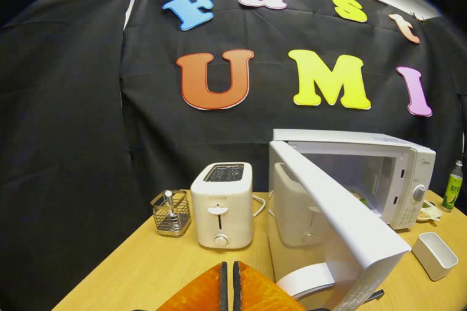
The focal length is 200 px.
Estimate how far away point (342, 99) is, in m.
0.641
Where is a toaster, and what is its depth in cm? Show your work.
Position in the image: (221, 188)
Opposite edges: (193, 206), (251, 204)
Size in pixels = sqrt((251 - 193)^2 + (206 - 204)^2) = 58 px
Actual size ≈ 11.2 cm
Distance = focal length * actual size / size in pixels = 200 * 11.2 / 58 = 38.6 cm
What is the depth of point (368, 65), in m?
0.567
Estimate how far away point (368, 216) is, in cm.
10.4
